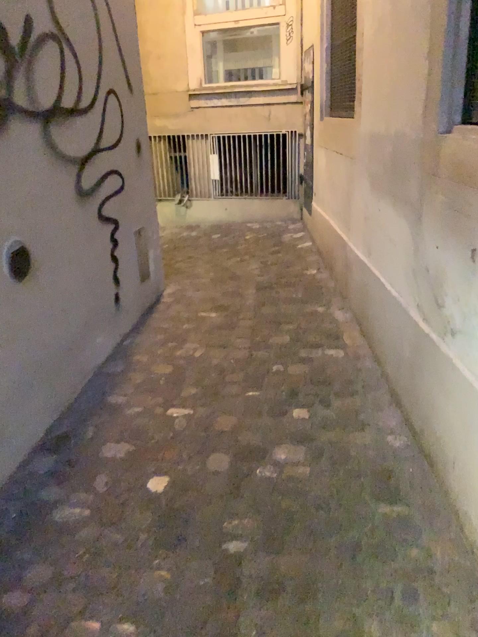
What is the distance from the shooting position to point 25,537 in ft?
5.27

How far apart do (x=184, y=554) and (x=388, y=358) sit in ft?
3.88

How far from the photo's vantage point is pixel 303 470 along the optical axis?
5.96ft

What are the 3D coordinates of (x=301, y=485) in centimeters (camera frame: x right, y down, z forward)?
(21, 58, 175)

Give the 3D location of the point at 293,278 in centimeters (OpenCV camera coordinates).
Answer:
(37, -21, 346)

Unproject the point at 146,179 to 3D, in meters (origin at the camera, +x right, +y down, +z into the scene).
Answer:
(-0.53, -0.77, 3.07)

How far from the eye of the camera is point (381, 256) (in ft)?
7.53

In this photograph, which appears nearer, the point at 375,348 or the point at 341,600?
the point at 341,600

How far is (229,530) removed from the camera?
1.61 meters

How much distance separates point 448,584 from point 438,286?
839 mm

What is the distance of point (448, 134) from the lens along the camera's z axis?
1.51 m

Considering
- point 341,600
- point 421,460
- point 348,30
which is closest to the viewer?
point 341,600

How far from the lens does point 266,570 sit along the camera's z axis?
1473 millimetres

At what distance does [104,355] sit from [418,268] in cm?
153

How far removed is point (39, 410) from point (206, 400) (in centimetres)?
66

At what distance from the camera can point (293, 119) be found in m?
4.67

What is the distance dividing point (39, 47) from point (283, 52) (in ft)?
10.1

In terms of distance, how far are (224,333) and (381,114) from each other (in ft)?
4.25

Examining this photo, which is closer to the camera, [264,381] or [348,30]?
[264,381]

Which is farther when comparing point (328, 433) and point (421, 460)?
point (328, 433)

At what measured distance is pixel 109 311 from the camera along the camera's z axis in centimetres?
265

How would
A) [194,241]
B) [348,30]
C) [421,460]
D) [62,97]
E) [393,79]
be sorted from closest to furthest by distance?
1. [421,460]
2. [393,79]
3. [62,97]
4. [348,30]
5. [194,241]

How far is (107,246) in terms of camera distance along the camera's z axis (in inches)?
103
